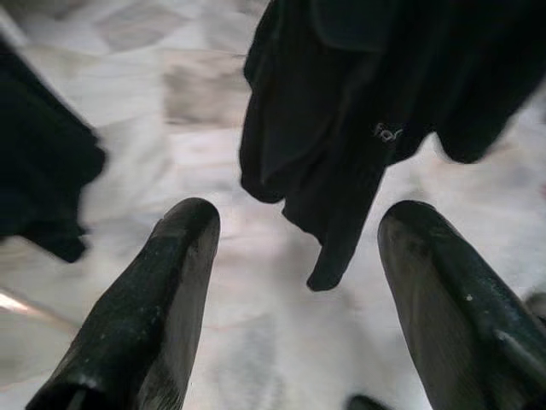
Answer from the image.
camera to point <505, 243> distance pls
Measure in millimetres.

I'd say 809 millimetres.

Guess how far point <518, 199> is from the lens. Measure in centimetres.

Depth: 84.5 centimetres.

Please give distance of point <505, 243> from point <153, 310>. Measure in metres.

They're about 0.952 metres apart.

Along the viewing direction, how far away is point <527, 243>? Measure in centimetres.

Roughly 80.8 centimetres from the viewpoint.

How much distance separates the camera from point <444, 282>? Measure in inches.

Estimated at 2.6 inches.

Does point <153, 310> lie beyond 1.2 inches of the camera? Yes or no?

Yes

